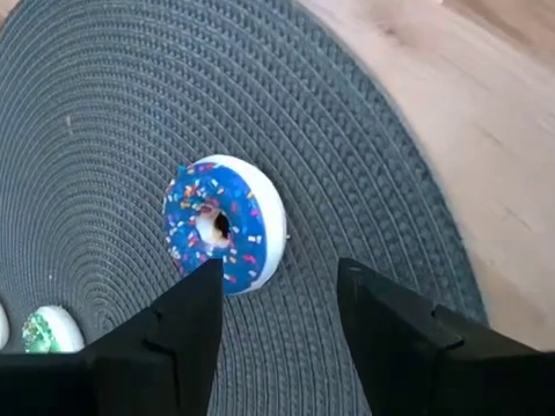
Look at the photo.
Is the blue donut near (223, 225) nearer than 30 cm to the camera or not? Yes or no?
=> yes
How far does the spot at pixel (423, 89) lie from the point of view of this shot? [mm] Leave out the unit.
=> 100
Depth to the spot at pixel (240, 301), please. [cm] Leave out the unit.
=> 14.4
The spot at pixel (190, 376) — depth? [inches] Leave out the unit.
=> 2.6
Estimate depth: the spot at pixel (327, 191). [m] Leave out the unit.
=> 0.118
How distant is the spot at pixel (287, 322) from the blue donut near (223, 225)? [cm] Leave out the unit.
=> 4.1
